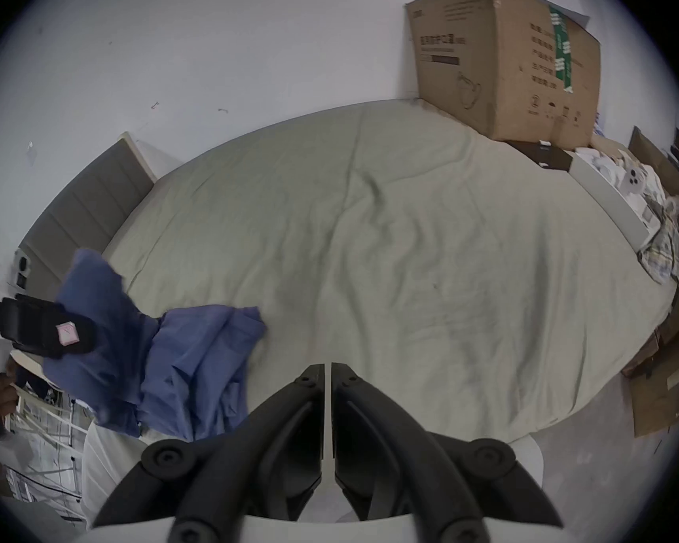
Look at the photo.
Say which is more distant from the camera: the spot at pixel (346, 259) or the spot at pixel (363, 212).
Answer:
The spot at pixel (363, 212).
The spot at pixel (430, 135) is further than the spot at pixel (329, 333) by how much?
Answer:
0.262m.
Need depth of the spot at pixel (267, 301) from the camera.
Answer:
0.271m.
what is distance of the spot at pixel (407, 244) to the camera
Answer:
0.287m.
